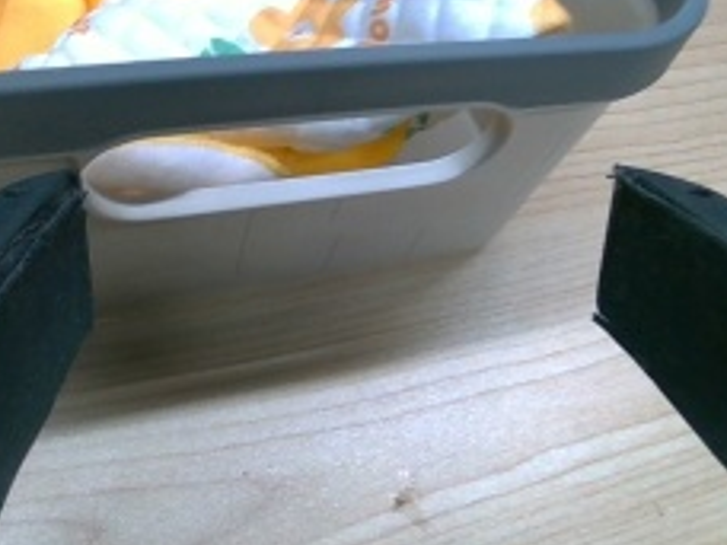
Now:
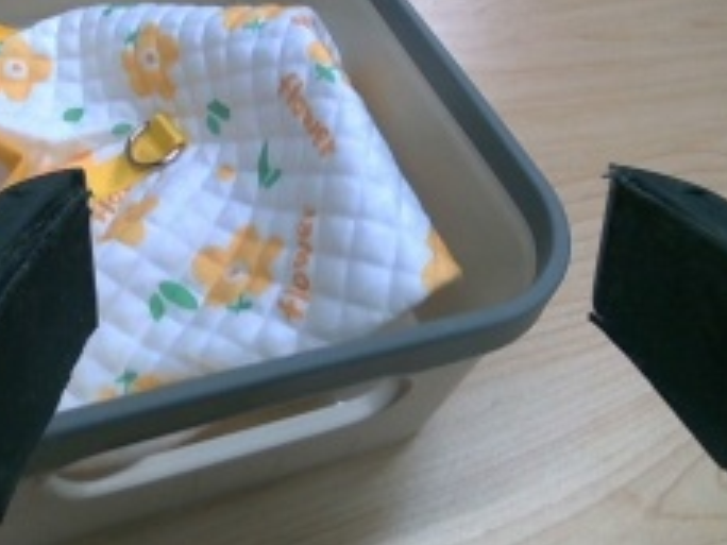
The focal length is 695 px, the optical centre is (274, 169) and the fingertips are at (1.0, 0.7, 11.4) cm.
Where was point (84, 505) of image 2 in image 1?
[125, 233]
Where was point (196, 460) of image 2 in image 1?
[250, 200]
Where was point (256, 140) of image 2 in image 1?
out of view
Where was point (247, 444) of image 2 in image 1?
[310, 191]
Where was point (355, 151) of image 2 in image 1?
out of view
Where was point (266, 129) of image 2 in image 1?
out of view
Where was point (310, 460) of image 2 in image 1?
[368, 254]
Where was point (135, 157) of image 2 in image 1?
out of view
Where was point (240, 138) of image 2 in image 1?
out of view
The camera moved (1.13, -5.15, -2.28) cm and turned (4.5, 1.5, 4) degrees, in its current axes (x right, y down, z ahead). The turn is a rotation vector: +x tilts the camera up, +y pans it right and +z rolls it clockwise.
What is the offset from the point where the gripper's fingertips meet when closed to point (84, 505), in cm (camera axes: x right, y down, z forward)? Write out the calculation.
In image 1: (125, 233)
Lens distortion: small
Corrected for the turn = (125, 233) rotated by (-4.5, -1.5, -4) degrees = (111, 300)
Disparity in y = 300 - 505 = -205 px
Pixels from centre = 300 - 169 = 131 px
Depth = (focal length * move down - pixels from centre * move ahead) / disparity = (695 * (-5.15) - 131 * (-2.28)) / (-205) = (-3579.25 - (-298.68)) / (-205) = -3280.57 / (-205) = 16.0 cm
Right of the camera = (x - centre x) * depth / focal length = (84 - 274) * 16.0 / 695 = -4.4 cm
Down from the camera = (y - centre y) * depth / focal length = (505 - 169) * 16.0 / 695 = 7.7 cm
Offset = (right, down, depth) - fingertips = (-4.4, 7.7, 16.0) - (1.0, 0.7, 11.4) = (-5.4, 7.0, 4.6) cm
Would closing now pinch that exact spot? no
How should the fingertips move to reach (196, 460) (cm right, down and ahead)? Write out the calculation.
In image 1: (250, 200)
Lens distortion: small
Corrected for the turn = (250, 200) rotated by (-4.5, -1.5, -4) degrees = (236, 257)
Disparity in y = 257 - 460 = -203 px
Pixels from centre = 257 - 169 = 88 px
Depth = (focal length * move down - pixels from centre * move ahead) / disparity = (695 * (-5.15) - 88 * (-2.28)) / (-203) = (-3579.25 - (-200.64)) / (-203) = -3378.61 / (-203) = 16.6 cm
Right of the camera = (x - centre x) * depth / focal length = (196 - 274) * 16.6 / 695 = -1.9 cm
Down from the camera = (y - centre y) * depth / focal length = (460 - 169) * 16.6 / 695 = 7.0 cm
Offset = (right, down, depth) - fingertips = (-1.9, 7.0, 16.6) - (1.0, 0.7, 11.4) = (-2.9, 6.3, 5.2) cm
Would closing now pinch that exact spot? no
